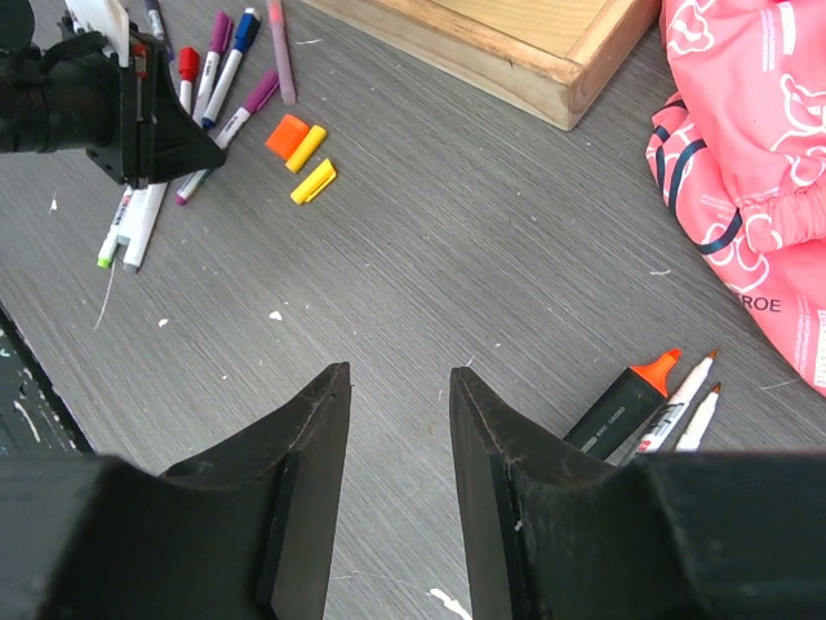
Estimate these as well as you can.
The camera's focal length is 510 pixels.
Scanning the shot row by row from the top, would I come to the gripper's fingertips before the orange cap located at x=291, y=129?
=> no
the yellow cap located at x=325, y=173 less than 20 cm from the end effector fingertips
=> no
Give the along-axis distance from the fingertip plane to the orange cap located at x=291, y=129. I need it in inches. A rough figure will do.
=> 12 in
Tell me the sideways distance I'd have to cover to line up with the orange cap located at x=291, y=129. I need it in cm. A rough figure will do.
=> left by 9 cm
